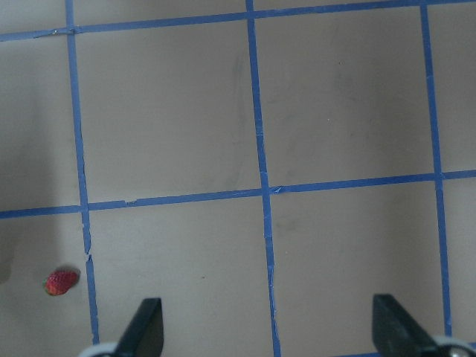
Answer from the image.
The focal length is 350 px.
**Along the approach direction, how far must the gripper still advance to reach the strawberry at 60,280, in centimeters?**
Roughly 26.7 centimetres

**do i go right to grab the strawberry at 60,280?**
Nope

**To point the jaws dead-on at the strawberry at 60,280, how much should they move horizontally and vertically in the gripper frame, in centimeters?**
24.2 centimetres to the left / 10.0 centimetres down

